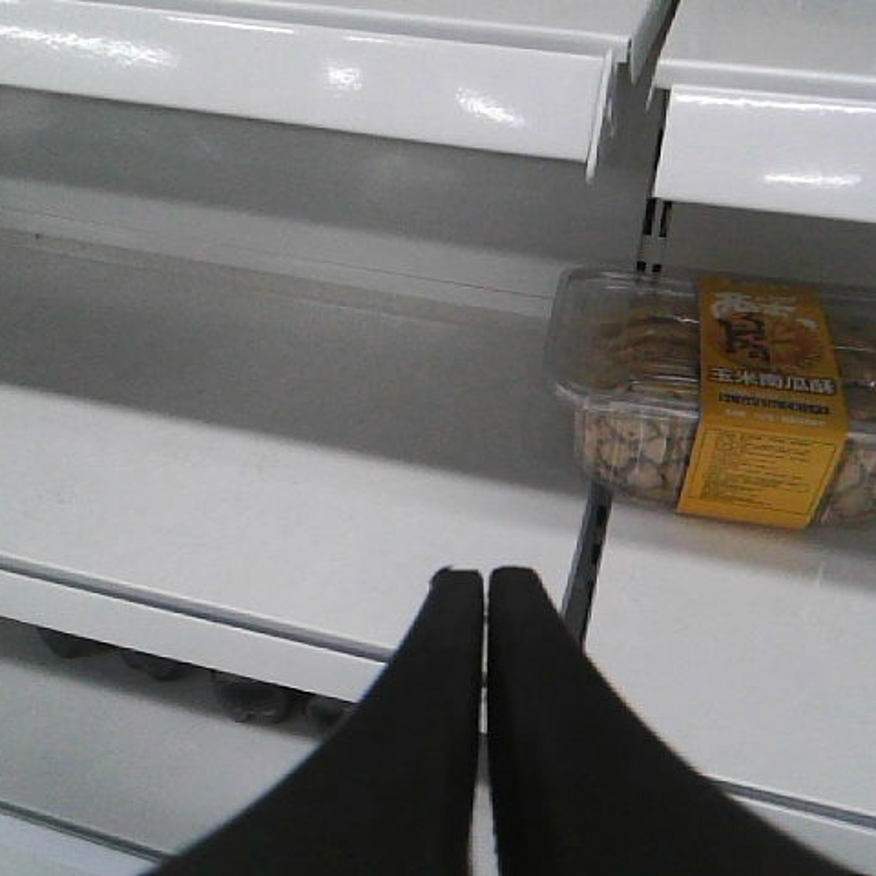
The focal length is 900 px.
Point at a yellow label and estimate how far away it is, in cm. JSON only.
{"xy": [772, 427], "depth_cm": 46.2}
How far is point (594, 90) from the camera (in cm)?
25.6
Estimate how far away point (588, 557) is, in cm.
51.4
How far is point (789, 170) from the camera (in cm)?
23.0
